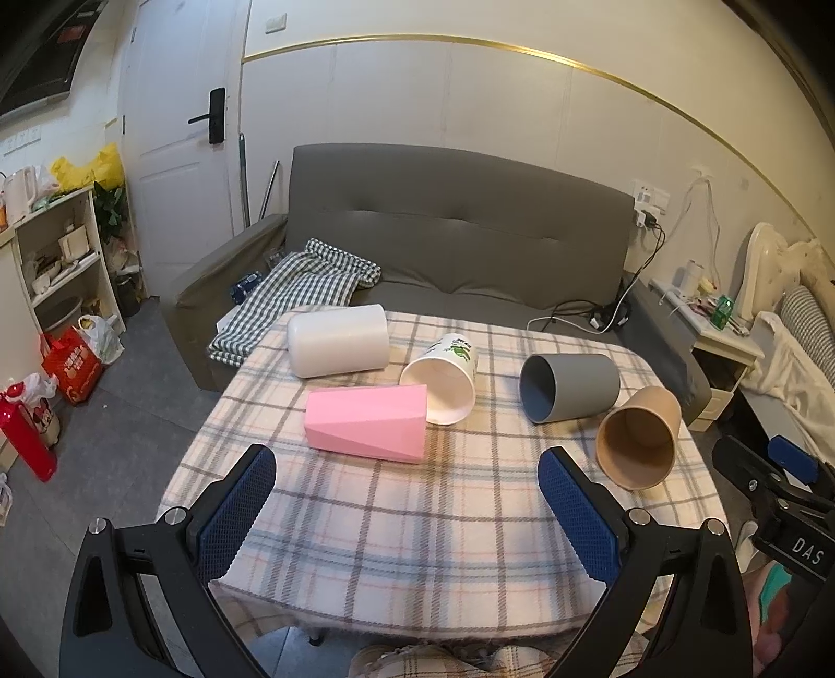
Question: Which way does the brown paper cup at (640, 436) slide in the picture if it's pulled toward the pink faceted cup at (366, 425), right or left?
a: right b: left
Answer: b

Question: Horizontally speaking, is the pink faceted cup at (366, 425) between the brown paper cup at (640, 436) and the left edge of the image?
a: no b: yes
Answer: b

